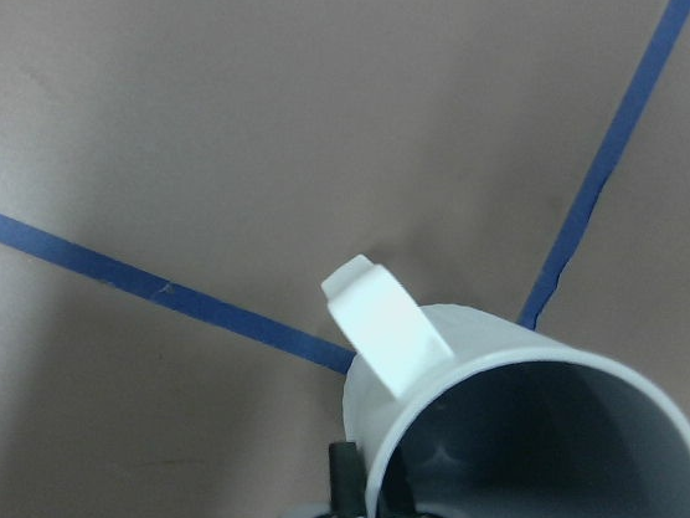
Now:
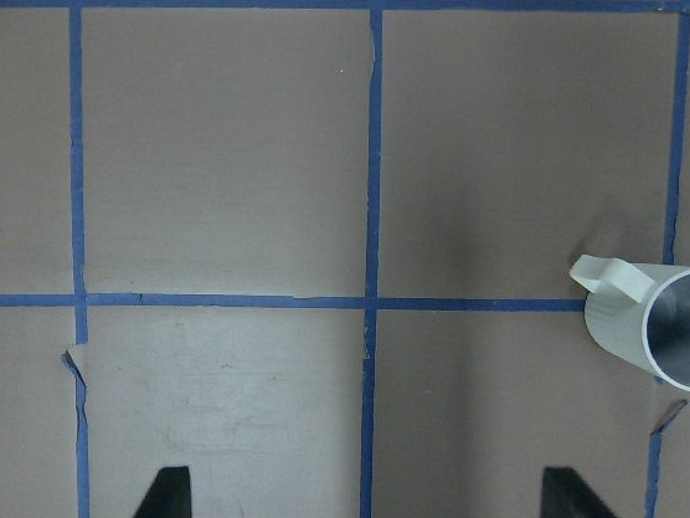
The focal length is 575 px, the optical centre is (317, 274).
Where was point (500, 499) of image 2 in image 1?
out of view
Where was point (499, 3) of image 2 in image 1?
out of view
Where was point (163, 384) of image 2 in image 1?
out of view
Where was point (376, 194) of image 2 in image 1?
out of view
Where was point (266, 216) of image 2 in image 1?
out of view
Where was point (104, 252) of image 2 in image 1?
out of view
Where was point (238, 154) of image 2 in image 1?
out of view
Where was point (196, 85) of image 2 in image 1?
out of view
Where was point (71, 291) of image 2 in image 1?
out of view
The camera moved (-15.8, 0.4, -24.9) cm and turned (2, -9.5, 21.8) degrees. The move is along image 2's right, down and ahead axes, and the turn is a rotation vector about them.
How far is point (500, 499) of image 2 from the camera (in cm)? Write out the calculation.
In image 1: out of view, so can't triangulate
Depth by eye ≈ 48.9 cm
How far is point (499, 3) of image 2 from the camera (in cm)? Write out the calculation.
In image 1: out of view, so can't triangulate
Depth by eye ≈ 45.3 cm
